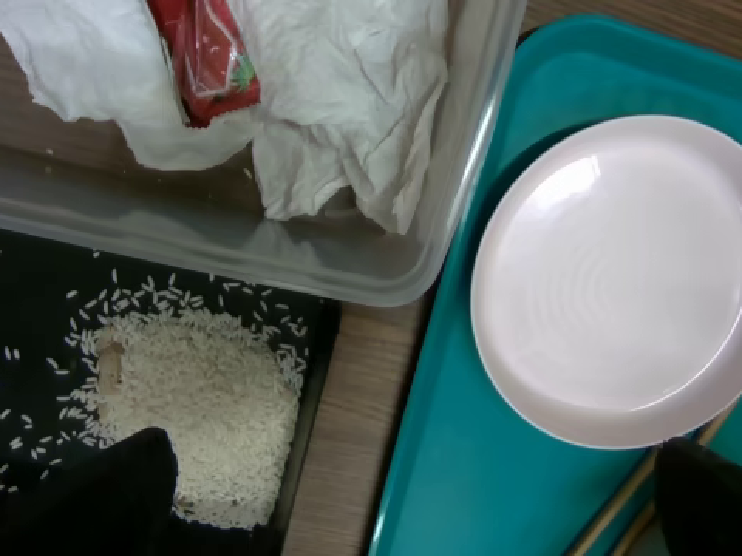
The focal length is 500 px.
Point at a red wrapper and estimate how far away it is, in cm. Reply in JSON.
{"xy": [218, 85], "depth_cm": 21.9}
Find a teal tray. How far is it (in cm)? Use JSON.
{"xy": [496, 491], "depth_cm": 31.3}
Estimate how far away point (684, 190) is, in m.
0.284
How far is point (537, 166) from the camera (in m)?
0.262
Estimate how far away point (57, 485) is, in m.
0.068
